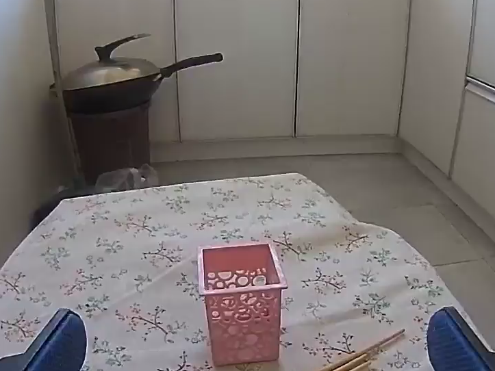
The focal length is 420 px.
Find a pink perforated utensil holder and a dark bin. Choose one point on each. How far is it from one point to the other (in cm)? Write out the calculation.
Pink perforated utensil holder: at (242, 311), depth ≈ 36.9 cm
Dark bin: at (111, 139), depth ≈ 111.1 cm
Difference in the image plane ≈ 47.1 cm
Depth difference = 111.1 - 36.9 = 74.2 cm
Straight-line distance = √(difference in the image plane² + depth difference²) = √(47.1² + 74.2²) = 87.9 cm
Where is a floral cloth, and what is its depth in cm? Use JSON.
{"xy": [122, 270], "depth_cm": 52.5}
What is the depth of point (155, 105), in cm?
136.1
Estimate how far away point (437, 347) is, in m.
0.104
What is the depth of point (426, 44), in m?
1.234
